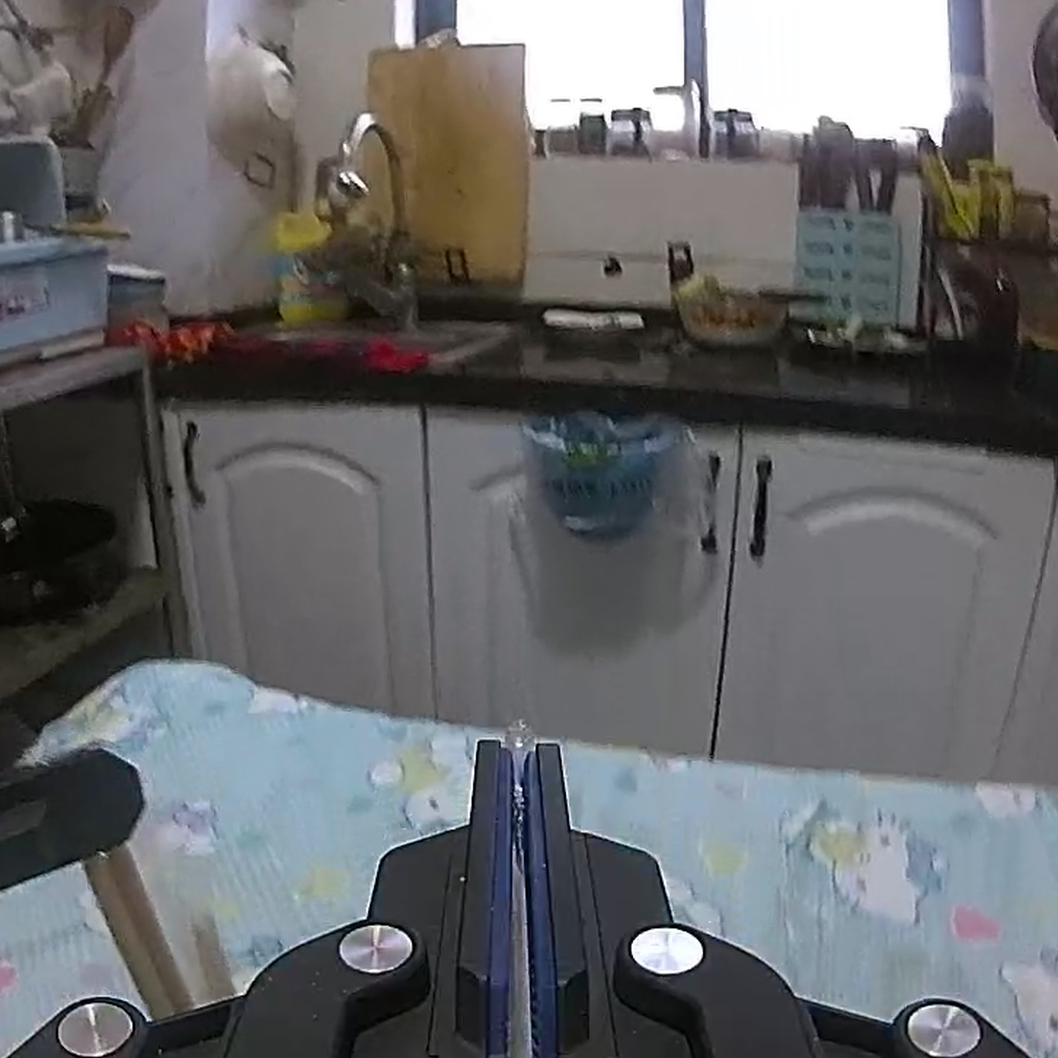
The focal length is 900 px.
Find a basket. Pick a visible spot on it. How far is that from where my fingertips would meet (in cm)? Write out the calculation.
Where the fingertips would meet: at (522, 796), depth ≈ 12.9 cm
Basket: at (598, 466), depth ≈ 98.9 cm
Forward = object depth - fingertip depth = 98.9 - 12.9 = 86.0 cm
Right of the fingertips ≈ 9.2 cm
Down from the fingertips ≈ -12.9 cm
Total distance = sqrt(forward^2 + right^2 + down^2) = sqrt(86.0^2 + 9.2^2 + (-12.9)^2) = 87.4 cm
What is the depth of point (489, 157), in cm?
153.0
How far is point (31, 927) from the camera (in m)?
0.42
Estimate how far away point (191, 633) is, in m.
1.38
